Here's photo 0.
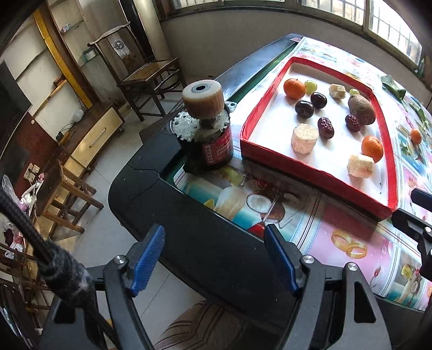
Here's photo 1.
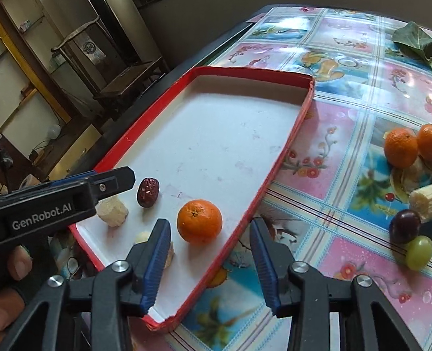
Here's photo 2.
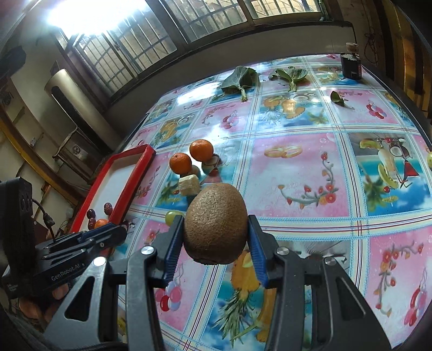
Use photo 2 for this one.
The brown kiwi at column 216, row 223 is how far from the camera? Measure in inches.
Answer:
About 4 inches
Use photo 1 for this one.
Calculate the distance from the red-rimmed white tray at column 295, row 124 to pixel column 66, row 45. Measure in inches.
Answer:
About 64 inches
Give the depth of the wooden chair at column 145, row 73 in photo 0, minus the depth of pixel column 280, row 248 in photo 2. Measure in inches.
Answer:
37 inches
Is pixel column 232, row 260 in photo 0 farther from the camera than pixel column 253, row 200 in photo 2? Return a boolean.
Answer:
False
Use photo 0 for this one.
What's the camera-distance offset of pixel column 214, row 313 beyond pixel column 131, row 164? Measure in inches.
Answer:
About 4 inches
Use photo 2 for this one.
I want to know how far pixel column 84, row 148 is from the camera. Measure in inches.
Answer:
About 54 inches
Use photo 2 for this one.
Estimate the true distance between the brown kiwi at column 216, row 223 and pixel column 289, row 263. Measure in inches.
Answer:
About 2 inches
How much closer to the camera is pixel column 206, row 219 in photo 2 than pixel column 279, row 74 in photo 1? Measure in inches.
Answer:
6 inches
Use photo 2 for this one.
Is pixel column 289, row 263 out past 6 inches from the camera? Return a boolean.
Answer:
False
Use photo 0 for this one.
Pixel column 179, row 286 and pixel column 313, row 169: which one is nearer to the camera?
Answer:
Pixel column 313, row 169
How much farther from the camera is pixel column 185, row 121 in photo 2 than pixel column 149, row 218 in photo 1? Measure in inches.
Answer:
7 inches
